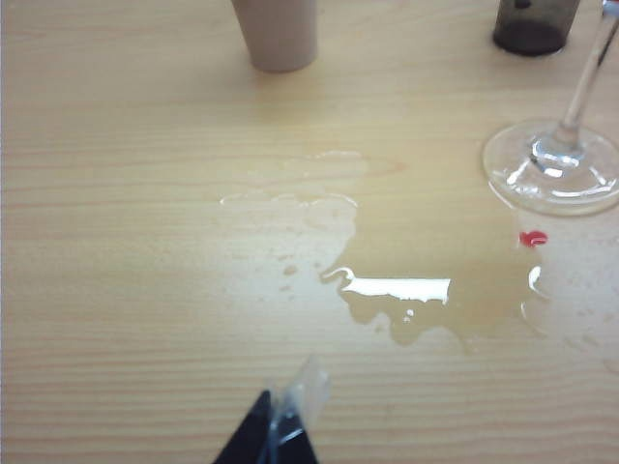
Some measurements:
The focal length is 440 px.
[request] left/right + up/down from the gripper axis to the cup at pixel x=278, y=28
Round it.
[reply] left 1 inch; up 2 inches
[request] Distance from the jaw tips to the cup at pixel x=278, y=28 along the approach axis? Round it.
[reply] 11 inches
